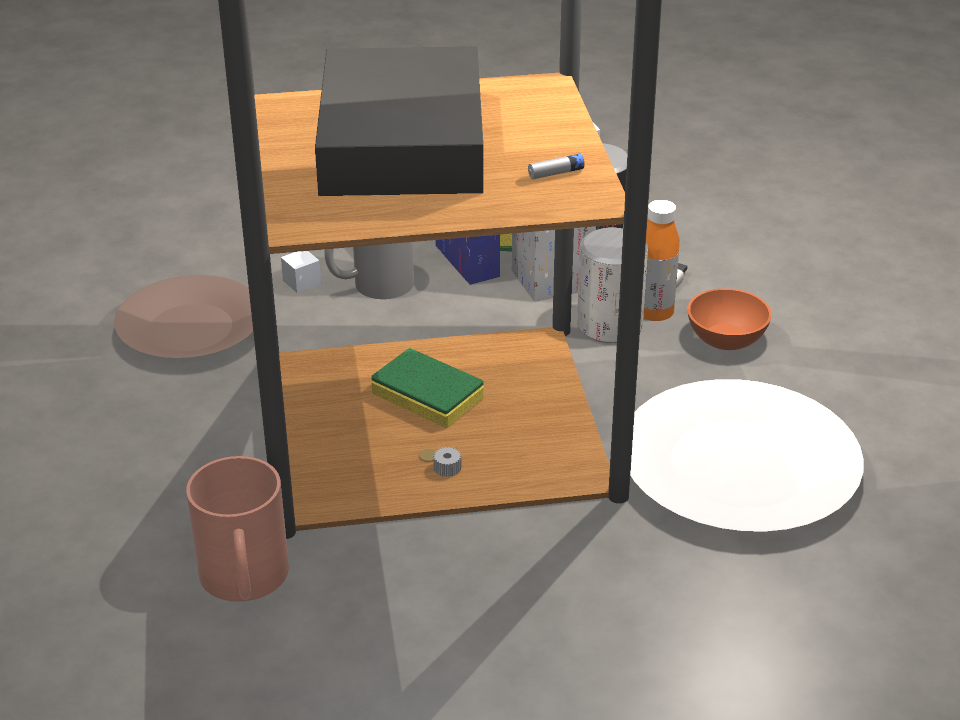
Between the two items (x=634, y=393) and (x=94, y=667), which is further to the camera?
(x=634, y=393)

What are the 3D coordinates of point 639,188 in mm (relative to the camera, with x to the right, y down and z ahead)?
(135, -145, 1354)

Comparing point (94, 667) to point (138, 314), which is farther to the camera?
point (138, 314)

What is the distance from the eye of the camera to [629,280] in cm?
140.9

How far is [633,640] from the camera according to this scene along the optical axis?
1412 millimetres

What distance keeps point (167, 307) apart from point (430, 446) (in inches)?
15.77

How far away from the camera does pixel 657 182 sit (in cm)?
207.2

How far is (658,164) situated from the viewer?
211.1 centimetres

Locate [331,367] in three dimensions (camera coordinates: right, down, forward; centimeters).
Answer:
(-16.1, 0.8, 173.3)

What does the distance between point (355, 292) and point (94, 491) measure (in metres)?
0.43

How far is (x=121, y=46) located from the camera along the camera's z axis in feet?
7.92

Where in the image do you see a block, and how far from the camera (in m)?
(301, 270), 1.852 m

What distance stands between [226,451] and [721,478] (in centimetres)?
50.0

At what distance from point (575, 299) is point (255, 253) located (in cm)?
59.8

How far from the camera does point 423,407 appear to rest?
165.0 cm

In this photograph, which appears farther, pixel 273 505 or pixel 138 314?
pixel 138 314

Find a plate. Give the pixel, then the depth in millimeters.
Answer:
(744, 455), 1613 millimeters

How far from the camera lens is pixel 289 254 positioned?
1.87 metres

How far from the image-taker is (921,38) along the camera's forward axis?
242.6 centimetres
